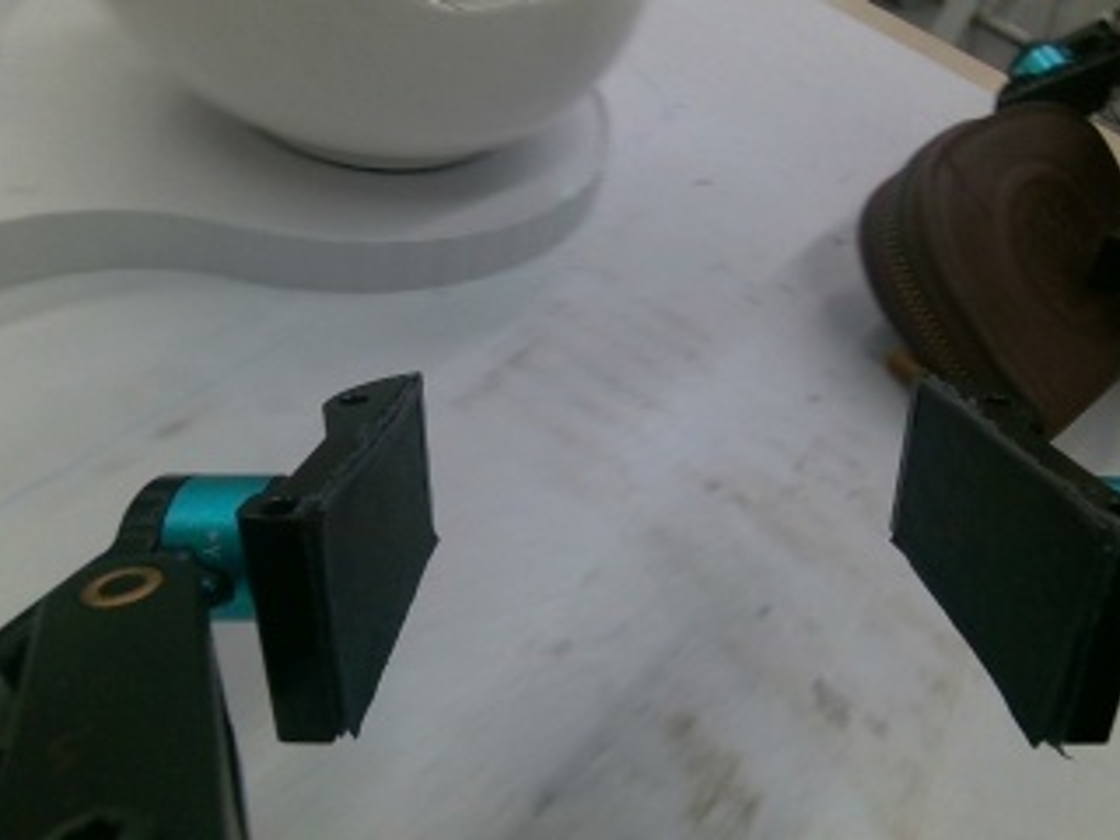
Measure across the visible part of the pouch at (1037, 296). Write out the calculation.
True span ≈ 8.1 cm
Endpoints: (937, 136), (1099, 395)
Apparent span = √((1099 - 937)² + (395 - 136)²) = 305 px
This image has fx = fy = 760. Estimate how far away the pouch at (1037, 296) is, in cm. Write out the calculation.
Depth = focal length × true span / apparent span = 760 × 8.1 / 305 = 20.2 cm
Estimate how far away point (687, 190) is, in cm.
25.6
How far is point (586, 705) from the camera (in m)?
0.132
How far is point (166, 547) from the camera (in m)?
0.077
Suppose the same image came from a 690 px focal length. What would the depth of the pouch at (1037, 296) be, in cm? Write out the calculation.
Depth = focal length × true span / apparent span = 690 × 8.1 / 305 = 18.3 cm
